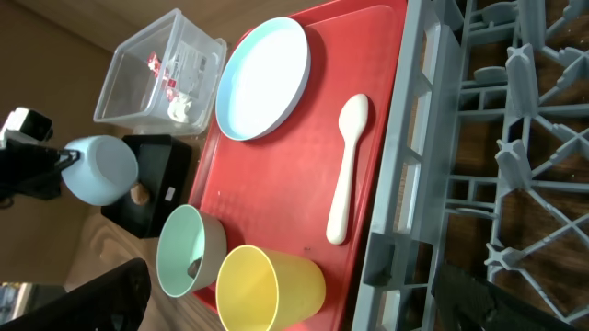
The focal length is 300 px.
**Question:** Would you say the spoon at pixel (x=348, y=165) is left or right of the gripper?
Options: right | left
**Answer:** right

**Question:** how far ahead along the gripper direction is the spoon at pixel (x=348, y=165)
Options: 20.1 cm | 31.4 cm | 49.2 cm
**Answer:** 20.1 cm

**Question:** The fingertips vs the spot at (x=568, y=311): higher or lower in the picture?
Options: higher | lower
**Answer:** higher

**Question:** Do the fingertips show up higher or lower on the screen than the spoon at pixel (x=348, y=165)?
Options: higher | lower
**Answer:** lower

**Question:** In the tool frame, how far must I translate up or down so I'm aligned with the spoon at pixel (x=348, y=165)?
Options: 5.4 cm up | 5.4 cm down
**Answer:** 5.4 cm down

